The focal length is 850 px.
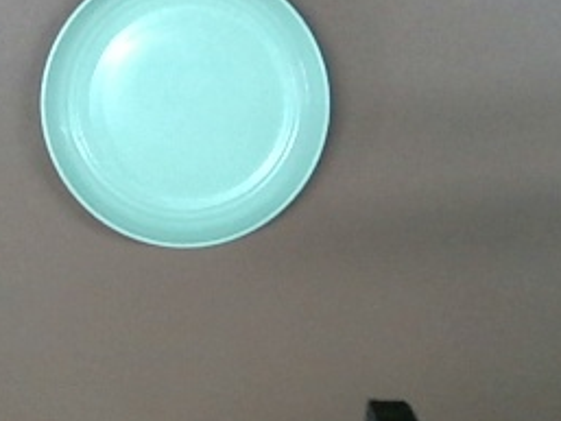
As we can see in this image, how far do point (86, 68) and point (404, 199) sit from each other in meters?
0.250

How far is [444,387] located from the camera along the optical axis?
0.668 metres

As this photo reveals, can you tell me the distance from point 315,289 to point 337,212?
5.9cm

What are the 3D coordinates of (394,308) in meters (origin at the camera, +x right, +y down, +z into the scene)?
(0.081, 0.071, 0.652)

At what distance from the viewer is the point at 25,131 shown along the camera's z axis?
0.592m

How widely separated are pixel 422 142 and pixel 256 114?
123 millimetres

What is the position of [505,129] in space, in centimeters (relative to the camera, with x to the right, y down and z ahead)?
(16.1, -6.0, 63.5)

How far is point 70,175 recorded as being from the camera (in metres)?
0.582

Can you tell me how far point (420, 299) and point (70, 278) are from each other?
0.847 ft

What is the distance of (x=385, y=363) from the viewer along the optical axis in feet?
2.163

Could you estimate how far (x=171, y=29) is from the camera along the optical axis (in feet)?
1.926

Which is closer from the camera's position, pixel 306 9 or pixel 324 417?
pixel 306 9

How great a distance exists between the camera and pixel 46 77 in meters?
0.563

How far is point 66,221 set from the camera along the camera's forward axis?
1.998 feet

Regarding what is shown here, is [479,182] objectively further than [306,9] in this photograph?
Yes

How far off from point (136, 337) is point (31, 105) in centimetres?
18.8

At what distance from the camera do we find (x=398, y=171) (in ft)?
2.071

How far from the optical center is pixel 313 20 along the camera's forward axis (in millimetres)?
602

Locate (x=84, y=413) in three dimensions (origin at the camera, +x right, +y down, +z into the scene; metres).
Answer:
(-0.148, 0.152, 0.639)

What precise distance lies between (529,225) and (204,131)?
0.249 m
